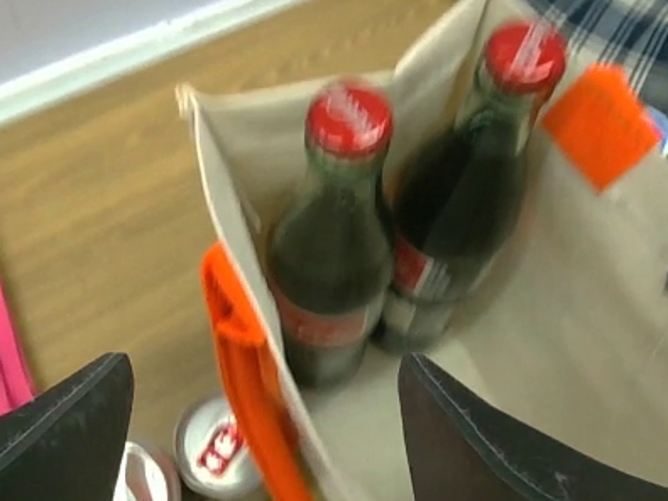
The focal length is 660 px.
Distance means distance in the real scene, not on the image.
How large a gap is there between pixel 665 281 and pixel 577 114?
75mm

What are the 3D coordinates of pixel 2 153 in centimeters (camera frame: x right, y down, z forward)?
(-26.6, -7.8, 51.8)

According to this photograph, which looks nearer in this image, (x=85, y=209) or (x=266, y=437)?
(x=266, y=437)

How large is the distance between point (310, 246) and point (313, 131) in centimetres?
7.1

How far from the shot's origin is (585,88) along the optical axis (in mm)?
259

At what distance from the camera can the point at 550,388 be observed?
39.0cm

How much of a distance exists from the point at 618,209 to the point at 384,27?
0.370 metres

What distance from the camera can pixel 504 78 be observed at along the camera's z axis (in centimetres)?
22.3

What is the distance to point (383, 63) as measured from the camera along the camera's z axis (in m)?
0.575

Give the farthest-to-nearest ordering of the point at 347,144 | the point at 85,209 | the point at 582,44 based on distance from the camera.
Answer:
the point at 582,44, the point at 85,209, the point at 347,144

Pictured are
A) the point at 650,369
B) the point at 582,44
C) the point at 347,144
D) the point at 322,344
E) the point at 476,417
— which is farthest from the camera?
the point at 582,44

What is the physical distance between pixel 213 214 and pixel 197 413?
0.446 ft

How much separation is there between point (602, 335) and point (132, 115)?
39.5 cm

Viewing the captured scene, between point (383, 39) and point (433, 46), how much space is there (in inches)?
13.51

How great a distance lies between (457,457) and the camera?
9.9 centimetres

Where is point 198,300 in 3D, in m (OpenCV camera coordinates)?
(-0.099, 0.037, 0.478)

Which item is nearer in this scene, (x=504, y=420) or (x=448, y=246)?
(x=504, y=420)

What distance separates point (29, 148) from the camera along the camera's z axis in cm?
52.2

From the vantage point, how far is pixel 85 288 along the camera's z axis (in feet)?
1.563

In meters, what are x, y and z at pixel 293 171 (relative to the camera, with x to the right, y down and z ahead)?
(-0.017, -0.032, 0.276)

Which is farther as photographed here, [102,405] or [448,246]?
[448,246]

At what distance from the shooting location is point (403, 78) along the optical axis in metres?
0.253

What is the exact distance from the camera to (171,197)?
511mm
